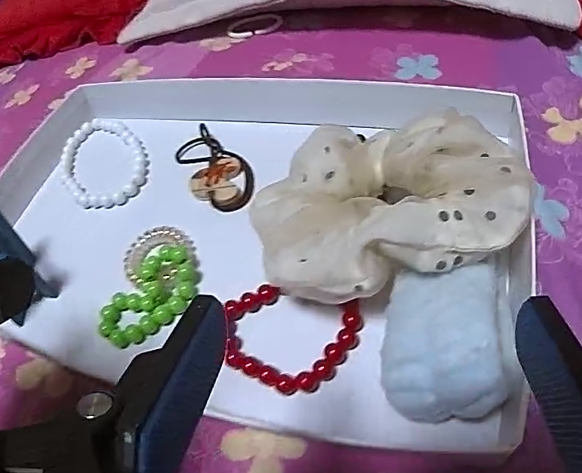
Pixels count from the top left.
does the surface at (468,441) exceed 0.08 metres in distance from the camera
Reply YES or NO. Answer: YES
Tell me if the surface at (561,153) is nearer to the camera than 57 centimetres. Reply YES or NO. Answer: YES
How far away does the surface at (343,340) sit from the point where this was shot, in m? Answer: In camera coordinates, the surface at (343,340) has a depth of 0.222 metres.
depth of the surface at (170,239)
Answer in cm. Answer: From where the picture was taken, the surface at (170,239) is about 28.2 centimetres away.
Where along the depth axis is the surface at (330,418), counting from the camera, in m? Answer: The z-distance from the camera to the surface at (330,418) is 0.206 metres.
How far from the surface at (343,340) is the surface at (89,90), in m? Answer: The 3D distance between the surface at (89,90) and the surface at (343,340) comes to 0.296 metres.
